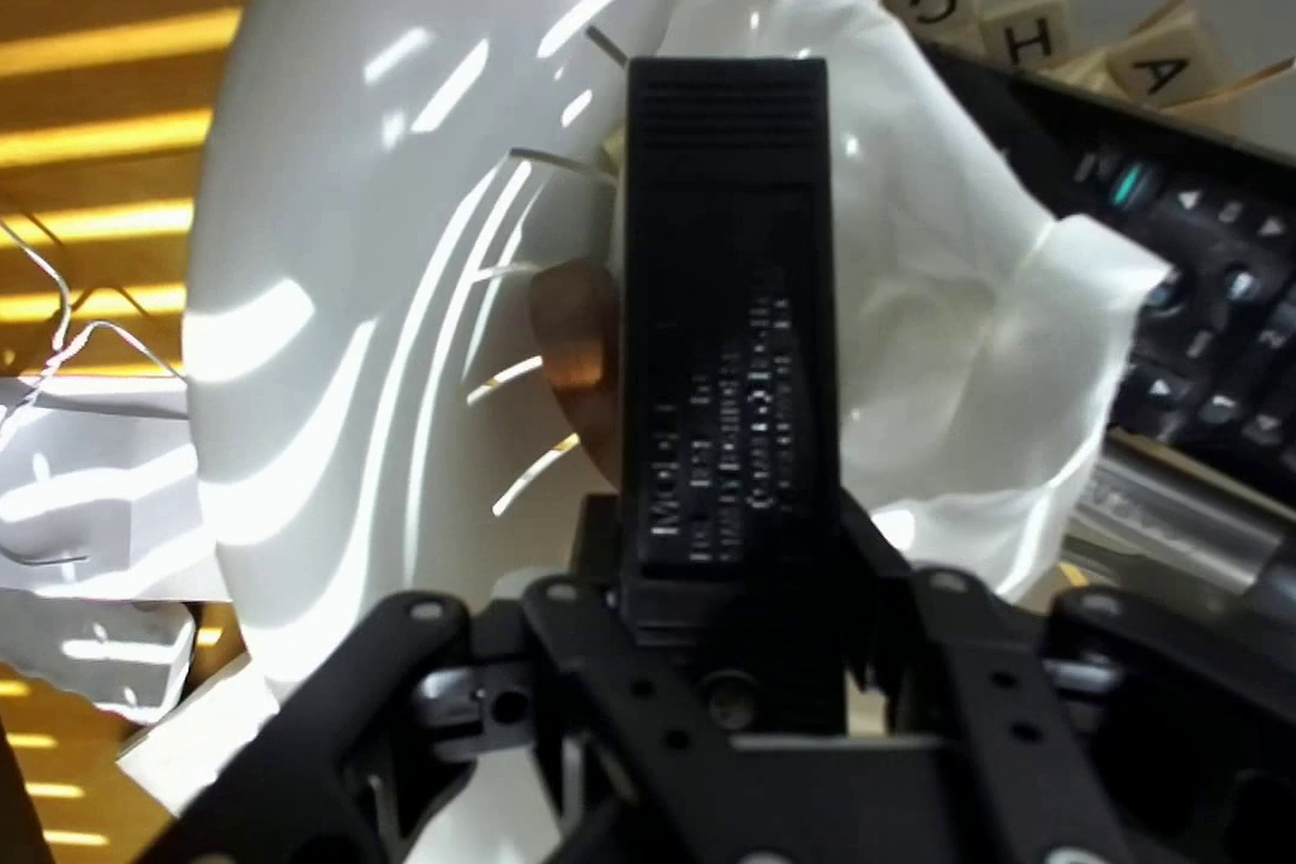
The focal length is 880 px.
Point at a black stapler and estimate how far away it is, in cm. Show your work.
Location: (726, 324)
Endpoints: (623, 397), (835, 395)
Apparent size = √((835 − 623)² + (397 − 395)²) = 212 px
Actual size ≈ 3.5 cm
Distance = focal length × actual size ÷ apparent size = 880 × 3.5 ÷ 212 = 14.5 cm
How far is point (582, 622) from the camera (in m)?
0.117
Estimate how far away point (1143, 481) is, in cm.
16.8
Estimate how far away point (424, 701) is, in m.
0.106
